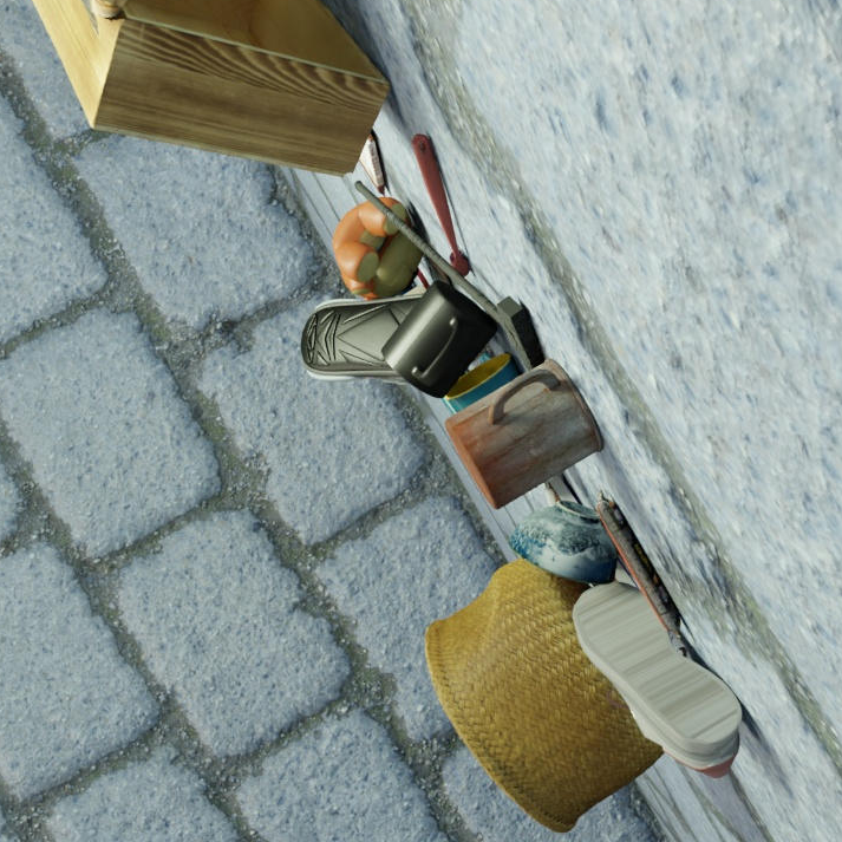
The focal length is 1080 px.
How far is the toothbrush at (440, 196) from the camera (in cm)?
95.4
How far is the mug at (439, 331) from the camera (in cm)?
103.9
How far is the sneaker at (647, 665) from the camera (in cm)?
103.1
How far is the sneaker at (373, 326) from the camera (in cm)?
122.1
